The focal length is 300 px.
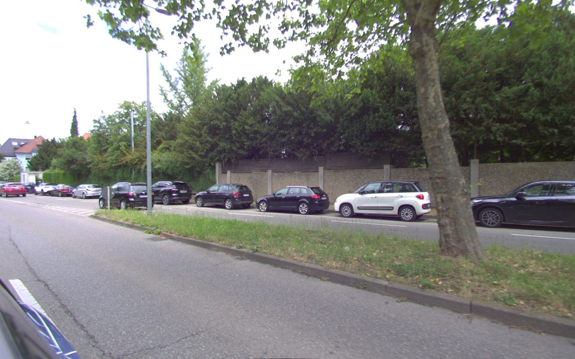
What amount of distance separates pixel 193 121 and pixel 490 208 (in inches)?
774

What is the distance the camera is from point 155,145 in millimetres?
27496

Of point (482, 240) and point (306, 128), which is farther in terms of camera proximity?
point (306, 128)

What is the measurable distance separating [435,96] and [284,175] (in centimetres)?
1548

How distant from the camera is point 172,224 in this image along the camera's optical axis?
9.16m

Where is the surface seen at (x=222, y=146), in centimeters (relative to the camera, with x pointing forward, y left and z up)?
(2245, 451, 236)

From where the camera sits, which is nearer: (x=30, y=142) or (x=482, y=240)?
(x=482, y=240)

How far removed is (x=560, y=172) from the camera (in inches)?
476

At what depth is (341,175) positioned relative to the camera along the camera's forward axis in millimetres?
17593

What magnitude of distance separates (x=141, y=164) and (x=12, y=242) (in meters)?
22.8

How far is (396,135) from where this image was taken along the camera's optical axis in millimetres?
15711

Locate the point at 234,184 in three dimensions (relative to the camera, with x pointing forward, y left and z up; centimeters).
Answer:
(1865, 305, -34)

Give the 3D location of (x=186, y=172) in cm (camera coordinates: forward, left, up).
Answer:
(2504, 813, 52)

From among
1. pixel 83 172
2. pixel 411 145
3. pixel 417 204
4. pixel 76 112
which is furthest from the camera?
pixel 76 112

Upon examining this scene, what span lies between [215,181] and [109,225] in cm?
1296

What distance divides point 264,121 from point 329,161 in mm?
6033

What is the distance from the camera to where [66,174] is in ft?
133

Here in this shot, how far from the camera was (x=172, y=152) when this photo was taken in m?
25.3

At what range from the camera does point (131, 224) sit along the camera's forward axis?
1031cm

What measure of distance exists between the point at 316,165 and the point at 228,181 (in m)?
7.38

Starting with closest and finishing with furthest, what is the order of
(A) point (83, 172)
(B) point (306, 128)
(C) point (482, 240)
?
(C) point (482, 240), (B) point (306, 128), (A) point (83, 172)

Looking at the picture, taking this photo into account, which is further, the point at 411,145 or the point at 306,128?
the point at 306,128

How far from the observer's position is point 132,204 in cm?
1615
